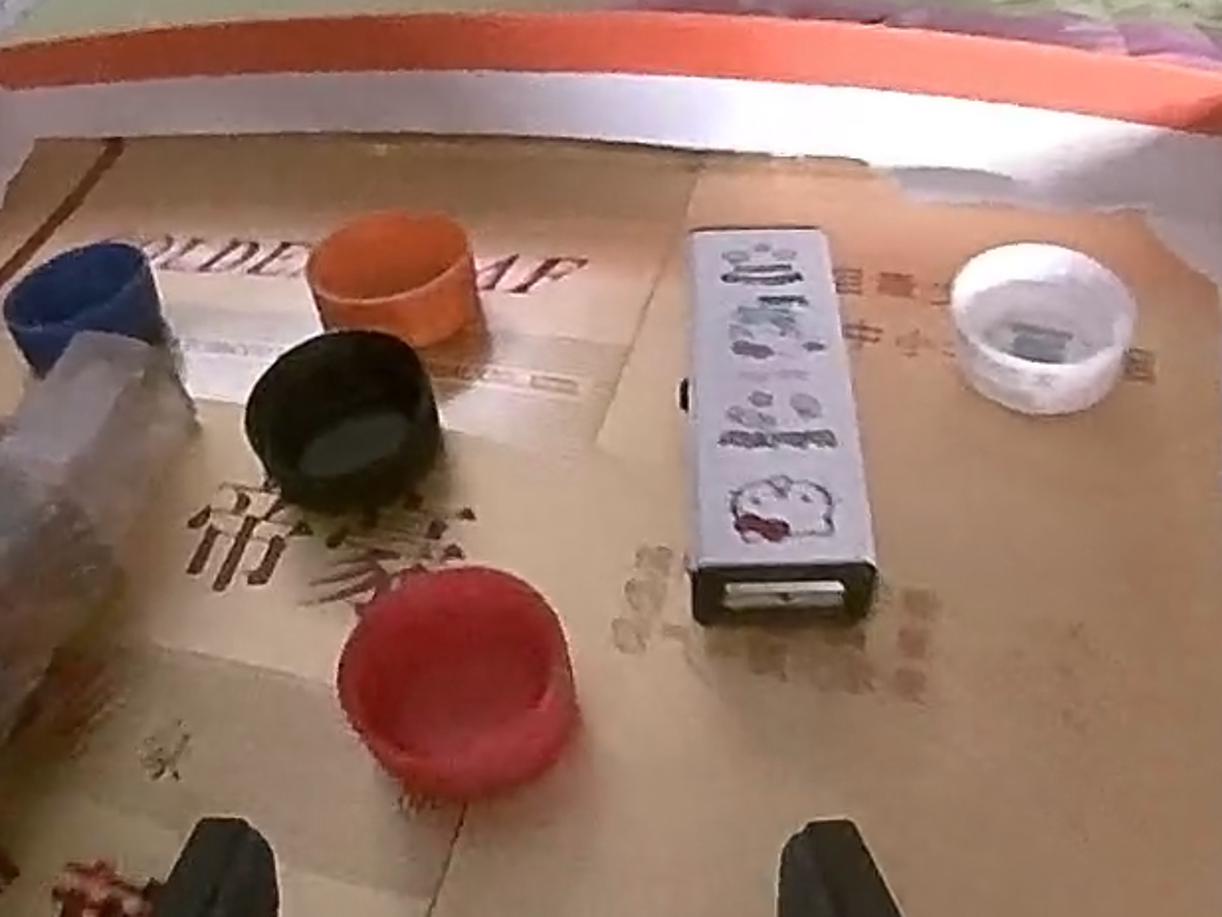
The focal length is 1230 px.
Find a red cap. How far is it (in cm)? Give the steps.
Location: (456, 692)
Opposite edges: (405, 574), (514, 794)
Span in pixels = √((514 - 405)² + (794 - 574)²) = 246 px
Real span ≈ 3.3 cm
Distance = focal length · real span / span in pixels = 1230 · 3.3 / 246 = 16.5 cm
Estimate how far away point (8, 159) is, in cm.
28.9
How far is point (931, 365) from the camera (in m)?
0.195
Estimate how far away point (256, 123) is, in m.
0.269
